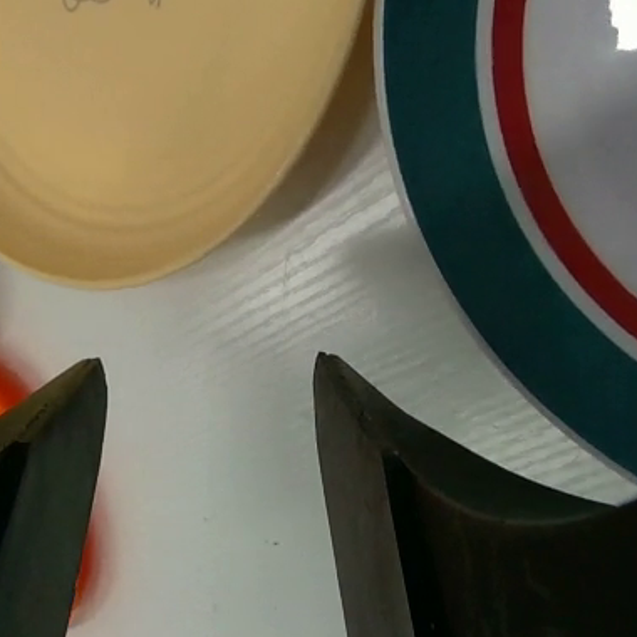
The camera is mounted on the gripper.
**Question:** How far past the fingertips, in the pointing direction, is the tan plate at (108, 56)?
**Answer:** 10.8 cm

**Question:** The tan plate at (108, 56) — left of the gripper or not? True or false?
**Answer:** true

